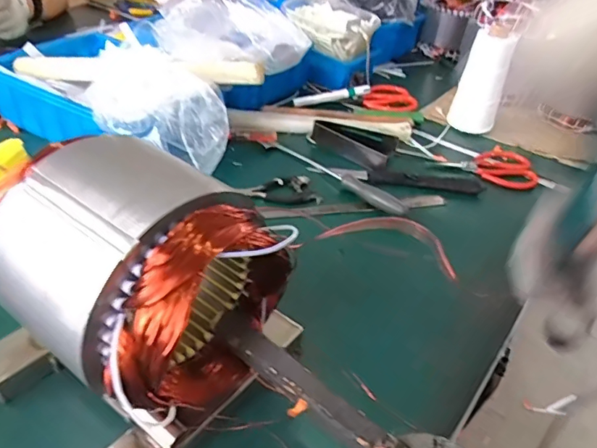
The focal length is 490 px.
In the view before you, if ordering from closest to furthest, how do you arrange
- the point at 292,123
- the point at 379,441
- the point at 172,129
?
the point at 379,441
the point at 172,129
the point at 292,123

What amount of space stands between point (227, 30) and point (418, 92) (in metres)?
0.554

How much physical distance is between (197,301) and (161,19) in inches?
18.24

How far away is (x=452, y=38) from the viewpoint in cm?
105.5

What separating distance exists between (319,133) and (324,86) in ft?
0.625

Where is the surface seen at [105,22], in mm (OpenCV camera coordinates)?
(-413, -432, 1072)

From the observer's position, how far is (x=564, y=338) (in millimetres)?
325

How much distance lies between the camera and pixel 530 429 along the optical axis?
1077 millimetres

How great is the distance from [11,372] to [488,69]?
0.773 meters

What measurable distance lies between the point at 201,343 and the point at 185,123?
32.1cm

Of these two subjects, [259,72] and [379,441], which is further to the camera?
[259,72]

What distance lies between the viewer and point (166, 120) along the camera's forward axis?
592 millimetres

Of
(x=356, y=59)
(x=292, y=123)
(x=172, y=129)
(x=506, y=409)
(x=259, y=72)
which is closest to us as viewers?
(x=172, y=129)

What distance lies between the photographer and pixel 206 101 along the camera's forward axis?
24.70 inches

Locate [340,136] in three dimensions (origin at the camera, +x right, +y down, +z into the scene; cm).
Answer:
(6.1, -12.6, 70.5)

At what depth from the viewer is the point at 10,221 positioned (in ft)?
1.045

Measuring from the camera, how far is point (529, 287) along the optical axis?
29.8 centimetres

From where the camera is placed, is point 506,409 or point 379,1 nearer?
point 379,1

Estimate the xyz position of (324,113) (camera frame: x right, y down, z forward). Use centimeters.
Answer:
(4.3, -17.9, 79.2)

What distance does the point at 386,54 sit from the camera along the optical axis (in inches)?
42.21

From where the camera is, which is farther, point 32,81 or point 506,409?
point 506,409

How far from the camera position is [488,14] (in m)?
0.821
